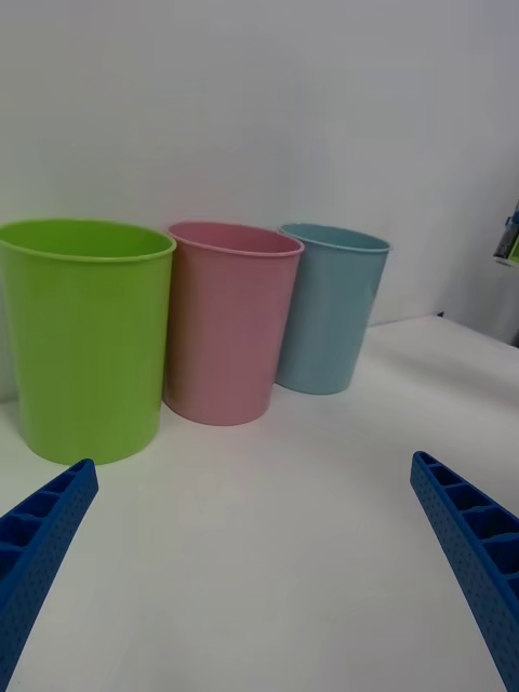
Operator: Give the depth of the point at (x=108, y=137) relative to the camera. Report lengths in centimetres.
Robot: 47.8 centimetres.
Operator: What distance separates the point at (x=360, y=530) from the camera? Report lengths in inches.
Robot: 16.0 inches.
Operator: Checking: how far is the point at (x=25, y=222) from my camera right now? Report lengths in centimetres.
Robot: 43.9 centimetres.
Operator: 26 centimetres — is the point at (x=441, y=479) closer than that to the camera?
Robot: Yes.
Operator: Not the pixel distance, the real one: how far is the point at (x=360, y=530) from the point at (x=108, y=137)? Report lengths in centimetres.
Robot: 49.8 centimetres.
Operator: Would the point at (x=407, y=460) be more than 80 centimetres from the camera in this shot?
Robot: No.
